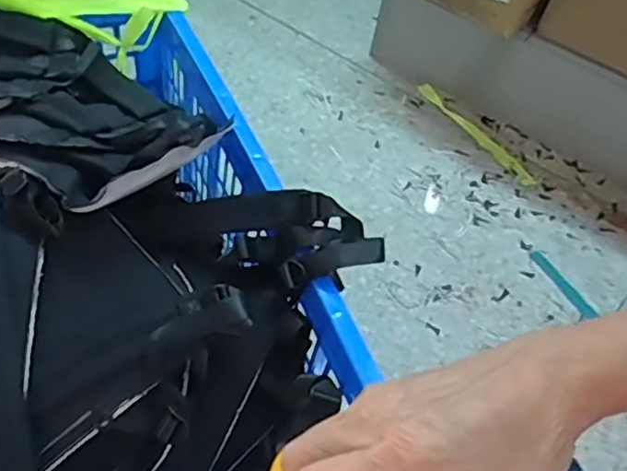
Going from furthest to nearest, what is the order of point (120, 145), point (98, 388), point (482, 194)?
point (482, 194) > point (120, 145) > point (98, 388)

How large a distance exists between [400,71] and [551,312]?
853 millimetres

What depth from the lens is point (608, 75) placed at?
1385 millimetres

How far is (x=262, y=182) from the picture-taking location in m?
0.797

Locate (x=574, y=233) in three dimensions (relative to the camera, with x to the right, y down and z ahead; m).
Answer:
(0.525, -0.002, 1.399)

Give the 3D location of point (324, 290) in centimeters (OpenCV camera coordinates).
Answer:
(1.1, 5.9, 70.3)

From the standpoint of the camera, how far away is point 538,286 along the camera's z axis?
1311mm

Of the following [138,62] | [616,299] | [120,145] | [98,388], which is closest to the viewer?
[98,388]

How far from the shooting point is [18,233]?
65.3 cm

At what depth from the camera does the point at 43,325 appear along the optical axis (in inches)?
24.05

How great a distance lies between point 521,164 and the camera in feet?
4.962

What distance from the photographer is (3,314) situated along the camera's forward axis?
58.9 centimetres

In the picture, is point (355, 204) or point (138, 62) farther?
point (355, 204)

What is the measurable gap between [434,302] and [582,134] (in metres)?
0.546

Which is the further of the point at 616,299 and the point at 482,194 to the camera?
the point at 482,194

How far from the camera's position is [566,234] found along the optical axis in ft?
4.558

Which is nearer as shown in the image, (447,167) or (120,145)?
(120,145)

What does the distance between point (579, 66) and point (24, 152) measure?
1118mm

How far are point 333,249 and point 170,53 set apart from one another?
47.9 cm

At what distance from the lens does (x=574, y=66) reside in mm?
1391

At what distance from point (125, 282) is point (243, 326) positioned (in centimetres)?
13.3

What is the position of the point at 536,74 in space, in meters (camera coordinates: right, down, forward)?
(0.465, -0.339, 1.459)
